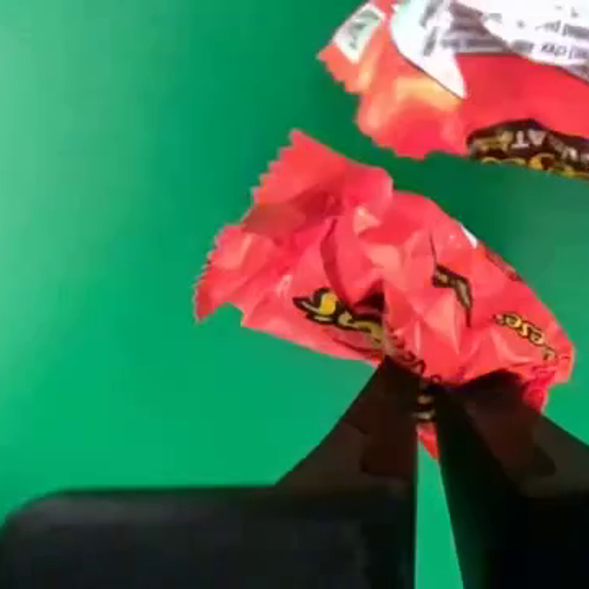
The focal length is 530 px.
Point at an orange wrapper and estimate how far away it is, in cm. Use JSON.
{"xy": [350, 270], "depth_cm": 8.7}
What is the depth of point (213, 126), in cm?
9.9
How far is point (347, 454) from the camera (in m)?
0.065
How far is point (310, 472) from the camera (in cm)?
6.0
